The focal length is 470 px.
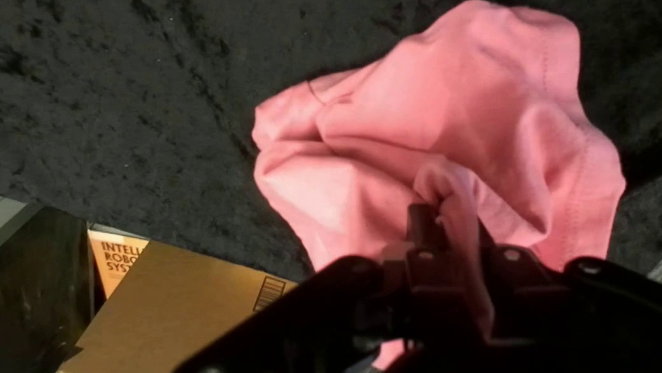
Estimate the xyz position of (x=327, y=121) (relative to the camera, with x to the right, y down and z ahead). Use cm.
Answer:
(-0.2, -3.0, 21.3)

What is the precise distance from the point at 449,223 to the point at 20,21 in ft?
0.81

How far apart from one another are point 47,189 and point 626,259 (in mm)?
371

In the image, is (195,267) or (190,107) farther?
(195,267)

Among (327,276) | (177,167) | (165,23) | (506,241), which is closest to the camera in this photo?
(327,276)

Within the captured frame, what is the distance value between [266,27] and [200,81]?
50mm

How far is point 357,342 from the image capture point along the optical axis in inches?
4.84

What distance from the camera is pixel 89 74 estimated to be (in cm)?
26.2

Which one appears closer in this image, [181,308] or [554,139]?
[554,139]

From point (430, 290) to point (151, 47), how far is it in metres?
0.21

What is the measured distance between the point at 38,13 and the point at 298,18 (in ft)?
0.45

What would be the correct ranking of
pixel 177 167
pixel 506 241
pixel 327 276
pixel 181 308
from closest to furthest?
pixel 327 276 → pixel 506 241 → pixel 177 167 → pixel 181 308

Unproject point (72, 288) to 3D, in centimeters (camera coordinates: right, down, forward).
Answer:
(-86.1, 34.0, 161.9)

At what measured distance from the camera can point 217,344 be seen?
0.313 feet

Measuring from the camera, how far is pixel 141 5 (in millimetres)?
233

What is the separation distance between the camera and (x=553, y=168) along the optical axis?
7.40 inches

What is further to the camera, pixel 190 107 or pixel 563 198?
pixel 190 107

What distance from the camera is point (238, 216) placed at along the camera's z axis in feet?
1.00

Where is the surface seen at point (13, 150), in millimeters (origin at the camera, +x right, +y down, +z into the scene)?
(-201, -23, 308)

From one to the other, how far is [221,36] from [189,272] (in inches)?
25.28

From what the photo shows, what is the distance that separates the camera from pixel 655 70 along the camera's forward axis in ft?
0.67

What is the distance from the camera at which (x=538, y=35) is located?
0.615 feet

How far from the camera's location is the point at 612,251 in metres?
0.27
